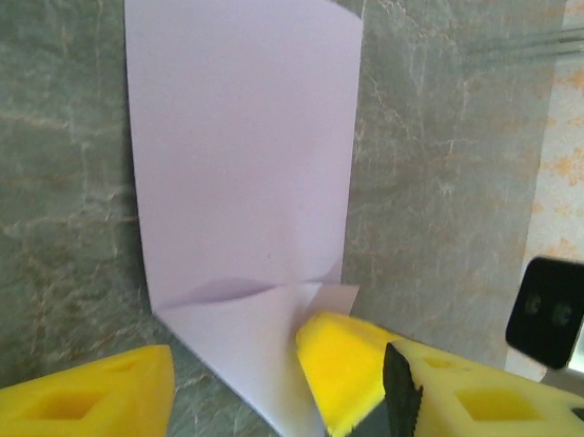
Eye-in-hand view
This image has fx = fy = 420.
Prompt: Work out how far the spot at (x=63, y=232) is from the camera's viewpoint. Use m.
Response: approx. 0.089 m

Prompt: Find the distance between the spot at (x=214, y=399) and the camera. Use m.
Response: approx. 0.134 m

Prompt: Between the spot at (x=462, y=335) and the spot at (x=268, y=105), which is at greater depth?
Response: the spot at (x=462, y=335)

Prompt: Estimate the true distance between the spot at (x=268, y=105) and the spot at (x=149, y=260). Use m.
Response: approx. 0.063 m

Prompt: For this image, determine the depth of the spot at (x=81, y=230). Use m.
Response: approx. 0.092 m

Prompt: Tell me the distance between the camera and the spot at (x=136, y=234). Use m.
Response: approx. 0.103 m

